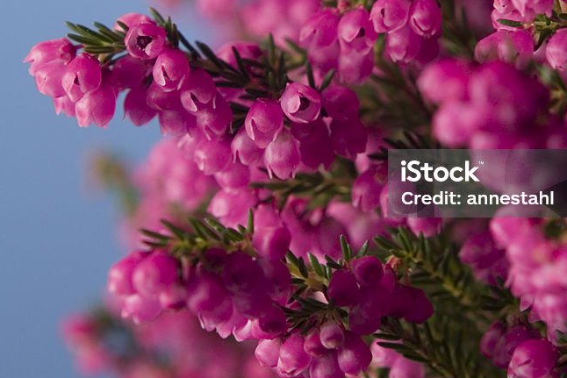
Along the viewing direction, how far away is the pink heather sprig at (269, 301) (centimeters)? 11.9cm
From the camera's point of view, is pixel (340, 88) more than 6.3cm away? yep
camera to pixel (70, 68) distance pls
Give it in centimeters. 12.5cm
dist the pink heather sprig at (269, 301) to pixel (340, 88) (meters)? 0.026m
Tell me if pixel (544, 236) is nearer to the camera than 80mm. nope
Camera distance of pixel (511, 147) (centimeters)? 10.2cm
